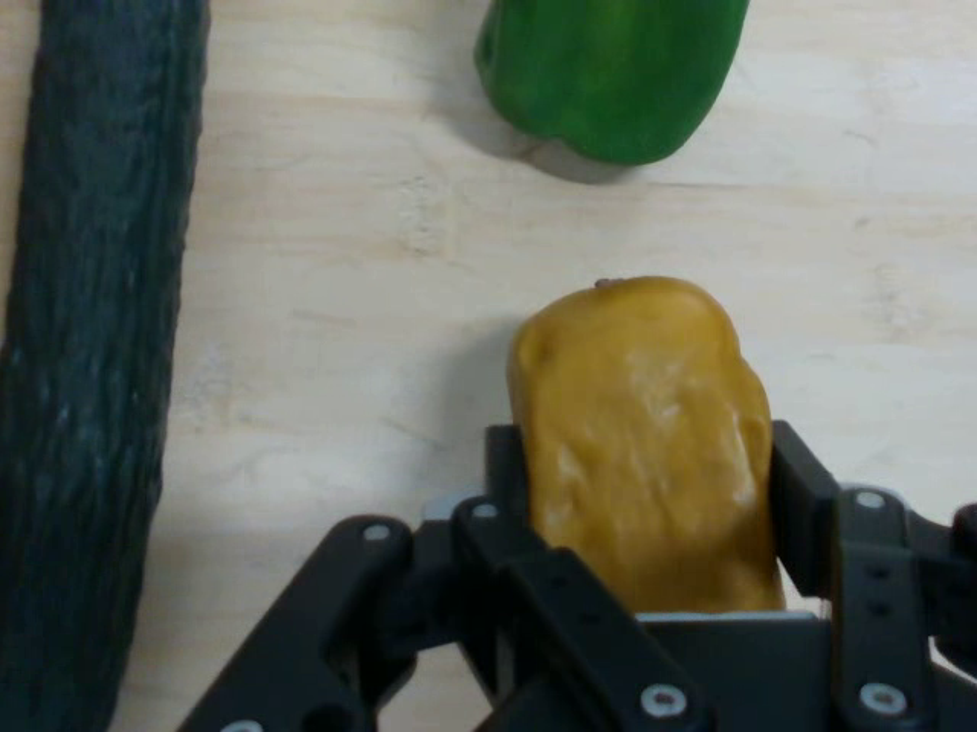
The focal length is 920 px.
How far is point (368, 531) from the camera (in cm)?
14.4
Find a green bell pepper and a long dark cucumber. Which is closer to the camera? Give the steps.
Green bell pepper: pixel (611, 69), depth: about 22.6 cm
Long dark cucumber: pixel (92, 351), depth: about 18.8 cm
Comparison: 18.8 < 22.6
Closer to the camera: long dark cucumber
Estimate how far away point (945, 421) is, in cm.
25.4
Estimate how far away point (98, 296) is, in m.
0.19
